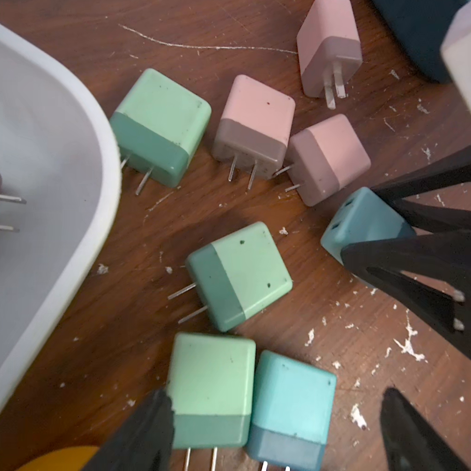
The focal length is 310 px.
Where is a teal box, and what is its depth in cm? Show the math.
Position in the image: (238, 271)
Edges: (199, 296), (281, 256)
Size in the image = √((281 - 199)² + (296 - 256)²) = 91 px
Actual size ≈ 4.6 cm
Distance from the camera = focal length · actual size / size in the image = 310 · 4.6 / 91 = 15.7 cm
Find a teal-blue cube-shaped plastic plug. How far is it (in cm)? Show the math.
Position in the image: (294, 388)
Edges: (253, 406), (330, 419)
Size in the image = √((330 - 253)² + (419 - 406)²) = 78 px
Actual size ≈ 4.1 cm
Distance from the camera = focal length · actual size / size in the image = 310 · 4.1 / 78 = 16.3 cm
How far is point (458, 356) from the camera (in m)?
0.230
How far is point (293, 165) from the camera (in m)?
0.201
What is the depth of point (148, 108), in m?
0.163
